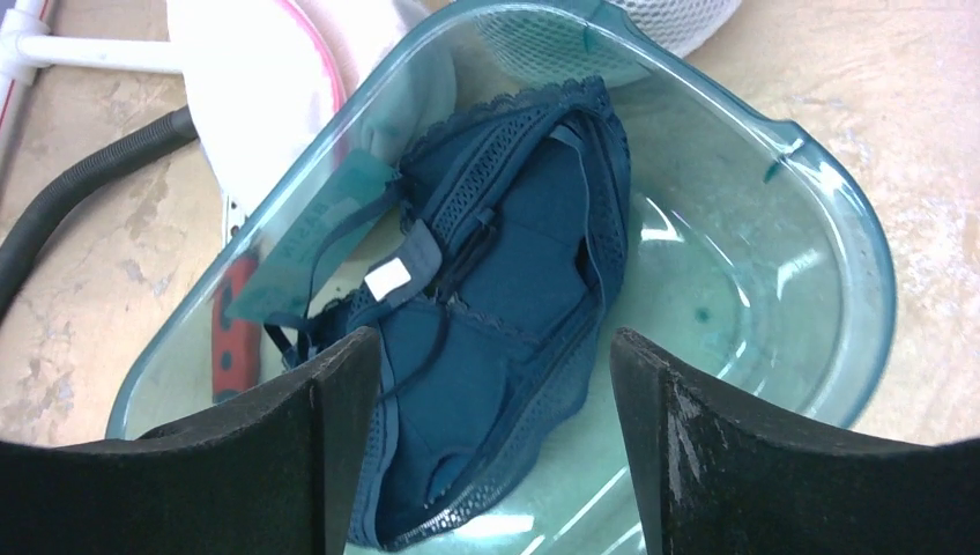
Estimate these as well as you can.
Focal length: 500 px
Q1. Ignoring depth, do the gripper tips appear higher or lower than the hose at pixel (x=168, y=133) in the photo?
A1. lower

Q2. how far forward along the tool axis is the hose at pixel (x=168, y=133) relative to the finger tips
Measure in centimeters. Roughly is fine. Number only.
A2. 26

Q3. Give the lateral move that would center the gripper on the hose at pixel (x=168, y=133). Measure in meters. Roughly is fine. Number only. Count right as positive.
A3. -0.26

